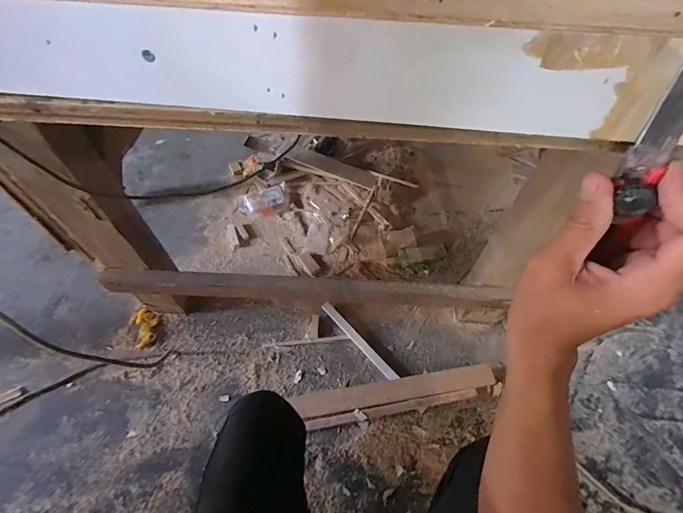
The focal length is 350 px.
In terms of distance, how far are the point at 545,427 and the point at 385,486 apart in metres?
0.63

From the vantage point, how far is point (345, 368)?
3.010 ft

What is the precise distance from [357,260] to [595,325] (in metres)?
0.89

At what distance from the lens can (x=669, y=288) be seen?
18.7 centimetres

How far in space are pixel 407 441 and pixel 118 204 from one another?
2.634 ft

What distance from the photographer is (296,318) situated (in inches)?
39.03

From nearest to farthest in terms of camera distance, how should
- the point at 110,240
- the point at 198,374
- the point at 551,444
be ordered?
the point at 551,444 → the point at 110,240 → the point at 198,374

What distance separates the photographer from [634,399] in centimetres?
86.0

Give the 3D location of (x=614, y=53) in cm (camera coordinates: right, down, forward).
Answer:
(12.2, -9.0, 15.6)

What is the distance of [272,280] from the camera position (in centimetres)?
82.3

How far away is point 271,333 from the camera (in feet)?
3.16

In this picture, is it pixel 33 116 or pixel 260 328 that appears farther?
pixel 260 328

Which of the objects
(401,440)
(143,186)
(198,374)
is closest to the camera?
(401,440)

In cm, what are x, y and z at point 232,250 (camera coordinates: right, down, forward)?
(-35.6, -1.9, 114.0)

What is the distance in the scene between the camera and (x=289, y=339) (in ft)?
3.14

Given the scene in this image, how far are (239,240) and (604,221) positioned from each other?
107.0 cm

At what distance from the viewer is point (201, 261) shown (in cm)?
111.7

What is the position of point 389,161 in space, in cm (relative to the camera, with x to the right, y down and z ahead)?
(18.1, -35.7, 131.3)

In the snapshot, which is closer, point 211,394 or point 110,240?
point 110,240

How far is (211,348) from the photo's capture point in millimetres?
943

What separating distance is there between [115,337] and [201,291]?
0.36 metres

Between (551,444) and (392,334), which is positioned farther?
(392,334)

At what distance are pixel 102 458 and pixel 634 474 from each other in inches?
46.62
